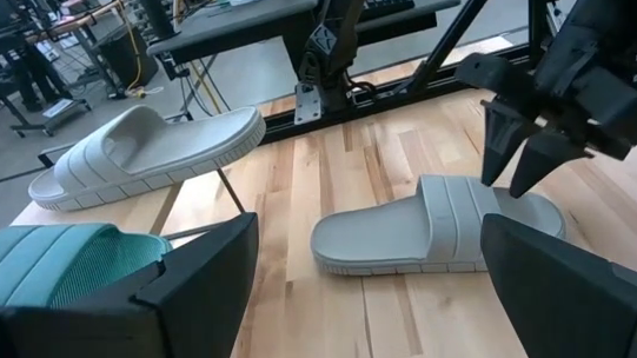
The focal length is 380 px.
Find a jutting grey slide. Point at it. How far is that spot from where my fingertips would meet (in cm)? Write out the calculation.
Where the fingertips would meet: at (371, 229), depth ≈ 11.0 cm
Jutting grey slide: at (140, 153), depth ≈ 39.2 cm
Ahead = object depth − fingertip depth = 39.2 − 11.0 = 28.2 cm
Right of the fingertips ≈ -21.2 cm
Down from the fingertips ≈ -2.8 cm
Distance = √(ahead² + right² + down²) = √(28.2² + (-21.2)² + (-2.8)²) = 35.4 cm
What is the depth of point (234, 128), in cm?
37.9
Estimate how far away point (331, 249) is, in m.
0.412
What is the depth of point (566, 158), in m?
0.353
